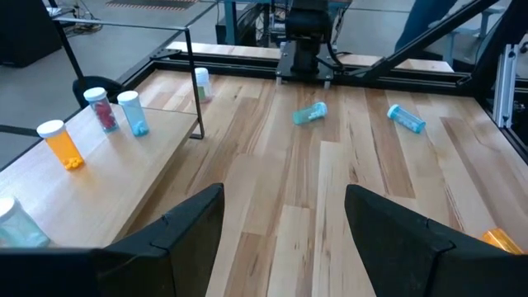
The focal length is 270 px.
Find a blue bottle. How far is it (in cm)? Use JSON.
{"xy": [398, 115], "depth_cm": 48.2}
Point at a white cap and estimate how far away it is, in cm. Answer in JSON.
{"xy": [52, 128], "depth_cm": 30.6}
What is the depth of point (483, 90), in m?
0.54
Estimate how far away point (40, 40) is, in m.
2.64
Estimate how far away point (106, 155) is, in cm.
35.3
